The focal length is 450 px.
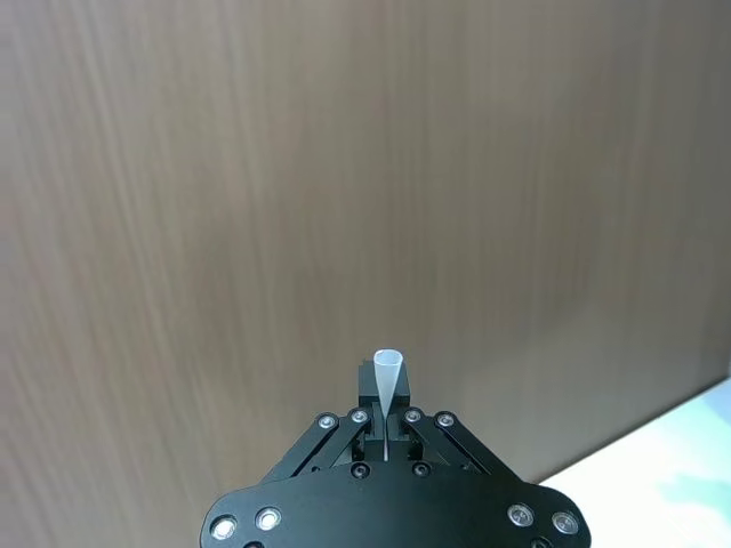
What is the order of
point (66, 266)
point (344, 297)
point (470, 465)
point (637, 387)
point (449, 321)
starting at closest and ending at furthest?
point (470, 465) → point (66, 266) → point (344, 297) → point (449, 321) → point (637, 387)

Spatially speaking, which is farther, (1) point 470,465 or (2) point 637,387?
(2) point 637,387

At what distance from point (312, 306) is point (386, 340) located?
0.263 ft

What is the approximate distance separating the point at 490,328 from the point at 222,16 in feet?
1.143

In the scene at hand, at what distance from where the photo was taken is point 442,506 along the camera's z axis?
11.3 cm

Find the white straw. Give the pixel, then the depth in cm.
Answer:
(388,379), 16.4 cm

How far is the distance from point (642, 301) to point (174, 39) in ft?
1.937

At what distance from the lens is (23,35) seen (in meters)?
0.226

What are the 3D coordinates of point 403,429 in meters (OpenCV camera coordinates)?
(0.014, 0.054, 0.157)

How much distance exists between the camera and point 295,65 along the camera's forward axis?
29.1 centimetres

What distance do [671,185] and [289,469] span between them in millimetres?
575

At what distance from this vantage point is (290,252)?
32.8 cm

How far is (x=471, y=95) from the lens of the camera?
1.193 feet

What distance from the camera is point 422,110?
34.6cm

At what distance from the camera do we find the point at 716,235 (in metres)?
0.616

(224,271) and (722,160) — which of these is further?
(722,160)

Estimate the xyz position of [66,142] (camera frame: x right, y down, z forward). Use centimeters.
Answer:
(-16.5, -7.4, 24.7)

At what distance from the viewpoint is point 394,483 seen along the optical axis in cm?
12.0
